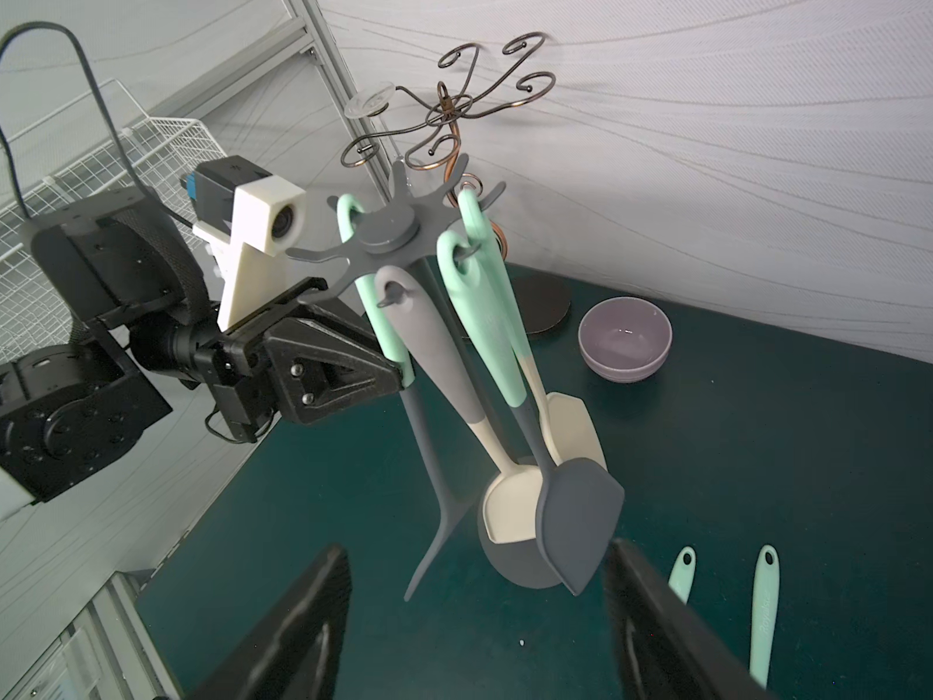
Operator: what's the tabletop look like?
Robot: It's a plain dark green surface.
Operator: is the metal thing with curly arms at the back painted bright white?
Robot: No, the curly-armed metal piece is a dark bronze or copper color.
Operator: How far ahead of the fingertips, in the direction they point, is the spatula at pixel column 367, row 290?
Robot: ~12.7 centimeters
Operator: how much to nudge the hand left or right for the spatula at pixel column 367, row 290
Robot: Left by 5.5 centimeters
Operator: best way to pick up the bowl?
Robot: Pinch it by the rim
